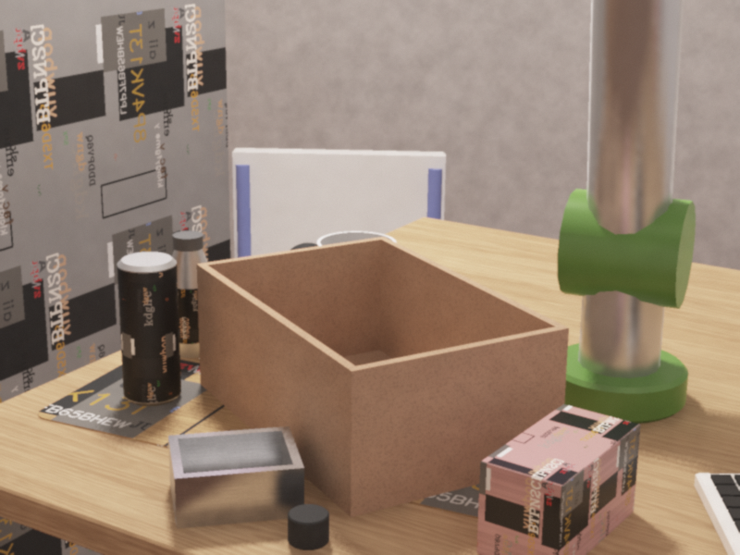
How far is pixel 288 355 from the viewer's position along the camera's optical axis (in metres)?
1.065

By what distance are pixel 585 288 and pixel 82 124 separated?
831mm

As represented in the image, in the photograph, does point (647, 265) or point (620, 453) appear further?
point (647, 265)

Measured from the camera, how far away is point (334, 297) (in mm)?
1293

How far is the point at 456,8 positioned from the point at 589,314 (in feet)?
9.401

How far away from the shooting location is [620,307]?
1.168 metres

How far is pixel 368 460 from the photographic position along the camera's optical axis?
999 millimetres

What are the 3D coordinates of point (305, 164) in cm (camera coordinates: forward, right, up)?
(259.1, -12.7, 22.3)

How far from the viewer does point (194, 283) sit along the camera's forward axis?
1296mm

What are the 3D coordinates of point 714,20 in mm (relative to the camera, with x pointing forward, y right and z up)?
(3909, 1024, 763)

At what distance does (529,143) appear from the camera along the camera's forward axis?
4.046 meters

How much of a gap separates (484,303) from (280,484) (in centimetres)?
26.8

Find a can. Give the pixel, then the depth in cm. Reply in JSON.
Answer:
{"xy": [149, 327], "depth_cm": 117.5}

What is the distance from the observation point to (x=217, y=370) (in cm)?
120.9

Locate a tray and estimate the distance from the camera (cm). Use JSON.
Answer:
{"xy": [235, 486], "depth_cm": 98.5}

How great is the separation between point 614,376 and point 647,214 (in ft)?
0.507

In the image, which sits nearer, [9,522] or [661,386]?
[661,386]

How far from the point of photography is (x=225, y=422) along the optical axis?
1.171 meters

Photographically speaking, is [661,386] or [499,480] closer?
[499,480]
